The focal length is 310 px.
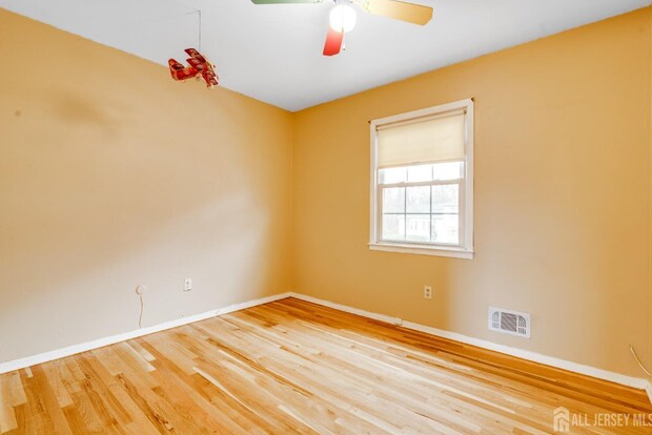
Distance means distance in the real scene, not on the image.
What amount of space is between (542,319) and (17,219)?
412 centimetres

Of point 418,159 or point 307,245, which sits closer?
point 418,159

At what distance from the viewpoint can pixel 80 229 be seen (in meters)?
2.57

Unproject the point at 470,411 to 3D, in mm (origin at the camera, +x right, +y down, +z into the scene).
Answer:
(866, 1160, 1832)

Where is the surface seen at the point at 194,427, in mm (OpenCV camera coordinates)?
(-729, 1159, 1704)

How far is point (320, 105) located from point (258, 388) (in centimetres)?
332

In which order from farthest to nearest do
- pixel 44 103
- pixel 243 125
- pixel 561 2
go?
1. pixel 243 125
2. pixel 44 103
3. pixel 561 2

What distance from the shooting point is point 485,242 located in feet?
8.89

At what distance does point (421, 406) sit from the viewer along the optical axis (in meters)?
1.89

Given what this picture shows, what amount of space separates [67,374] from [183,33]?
2.74m

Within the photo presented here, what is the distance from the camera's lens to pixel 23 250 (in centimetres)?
232

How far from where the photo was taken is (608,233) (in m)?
2.19

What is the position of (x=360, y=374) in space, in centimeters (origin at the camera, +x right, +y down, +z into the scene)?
(25, 116, 226)

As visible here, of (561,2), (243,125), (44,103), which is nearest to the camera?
(561,2)

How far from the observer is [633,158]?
2.11 meters

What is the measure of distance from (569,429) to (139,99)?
13.3 feet

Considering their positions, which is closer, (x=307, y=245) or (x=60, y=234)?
(x=60, y=234)

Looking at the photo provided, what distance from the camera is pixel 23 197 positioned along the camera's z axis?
232 cm

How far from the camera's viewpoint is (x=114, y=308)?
9.03 ft

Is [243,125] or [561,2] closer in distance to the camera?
[561,2]

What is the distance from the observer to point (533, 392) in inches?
79.7

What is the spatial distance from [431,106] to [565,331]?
2243 mm

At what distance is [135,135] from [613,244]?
4.03m
